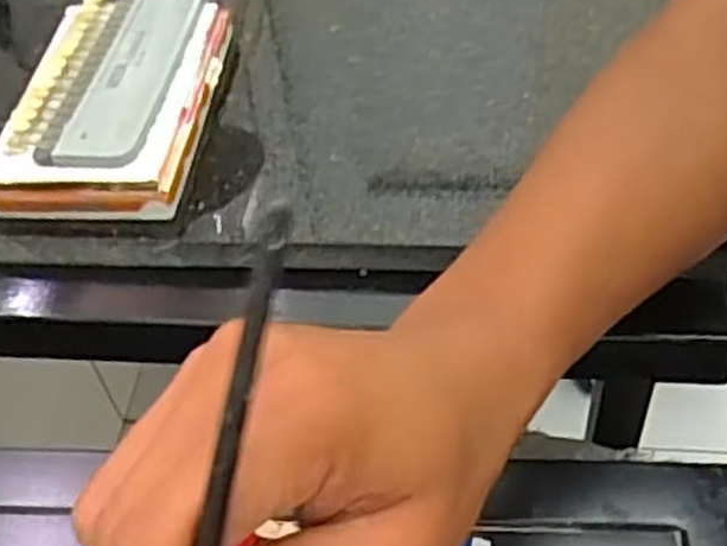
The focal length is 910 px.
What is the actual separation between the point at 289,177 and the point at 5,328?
0.151 meters

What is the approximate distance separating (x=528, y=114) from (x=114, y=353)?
23.5 cm

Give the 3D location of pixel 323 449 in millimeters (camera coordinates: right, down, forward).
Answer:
(-9, 42, 213)

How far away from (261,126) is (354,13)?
0.106 metres

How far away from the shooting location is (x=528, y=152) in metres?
0.446

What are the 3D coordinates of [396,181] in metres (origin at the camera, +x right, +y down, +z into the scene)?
(0.016, -0.043, 0.432)

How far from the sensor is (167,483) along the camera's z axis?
21.2 centimetres

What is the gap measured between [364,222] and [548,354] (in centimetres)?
15.0

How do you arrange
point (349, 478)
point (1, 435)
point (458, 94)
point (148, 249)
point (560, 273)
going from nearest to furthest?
point (349, 478), point (560, 273), point (148, 249), point (458, 94), point (1, 435)

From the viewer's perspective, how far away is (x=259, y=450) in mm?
210

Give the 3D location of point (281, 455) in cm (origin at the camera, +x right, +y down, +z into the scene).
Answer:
(-1.9, 4.3, 21.1)

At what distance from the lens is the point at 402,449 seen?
22.5cm

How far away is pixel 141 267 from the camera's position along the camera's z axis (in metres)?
0.438

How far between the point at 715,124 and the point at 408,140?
0.158 m

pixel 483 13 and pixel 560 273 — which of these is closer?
pixel 560 273

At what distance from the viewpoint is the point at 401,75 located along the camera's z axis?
19.22 inches

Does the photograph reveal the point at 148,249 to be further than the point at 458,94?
No

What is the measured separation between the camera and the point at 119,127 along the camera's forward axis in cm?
43.7

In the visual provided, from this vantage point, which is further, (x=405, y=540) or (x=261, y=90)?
(x=261, y=90)

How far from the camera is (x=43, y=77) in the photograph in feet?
1.519

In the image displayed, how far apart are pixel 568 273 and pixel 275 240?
0.533 feet

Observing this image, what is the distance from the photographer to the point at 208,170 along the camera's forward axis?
1.487 feet

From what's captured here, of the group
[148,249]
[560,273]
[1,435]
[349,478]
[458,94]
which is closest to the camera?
[349,478]
